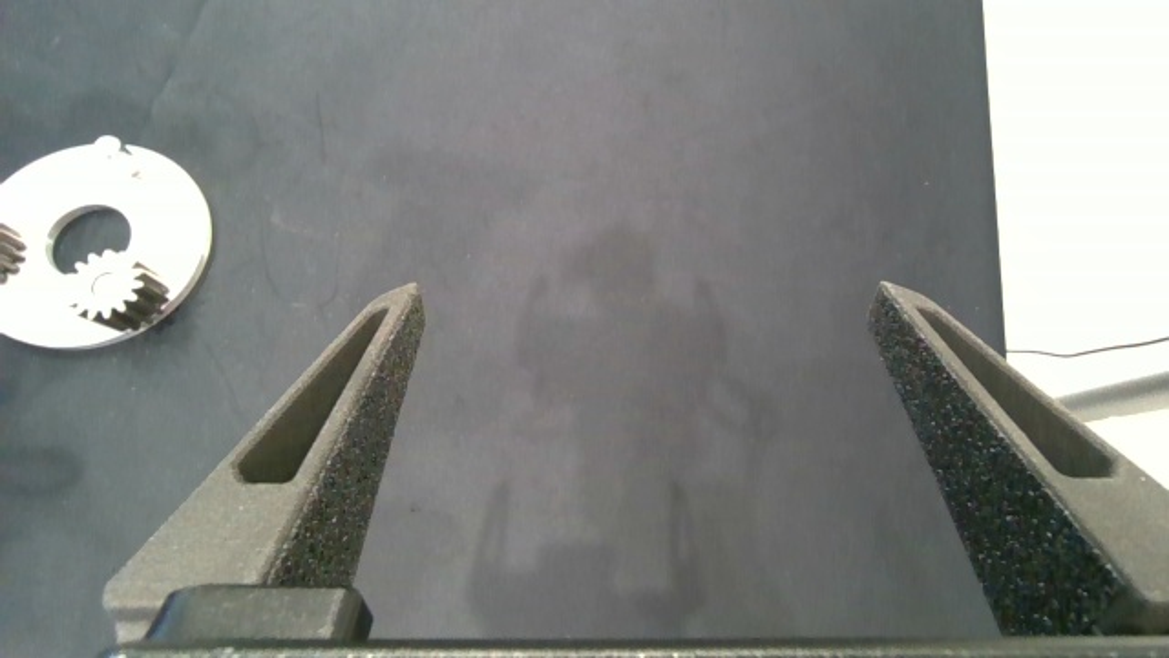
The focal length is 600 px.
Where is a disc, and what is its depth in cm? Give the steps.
Location: (163, 220)
Opposite edges: (17, 243), (210, 243)
Apparent size = 210 - 17 = 193 px
Actual size ≈ 11.2 cm
Depth = focal length * actual size / apparent size = 600 * 11.2 / 193 = 34.8 cm
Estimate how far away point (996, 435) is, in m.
0.085
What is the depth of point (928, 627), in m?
0.340
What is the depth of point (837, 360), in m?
0.383
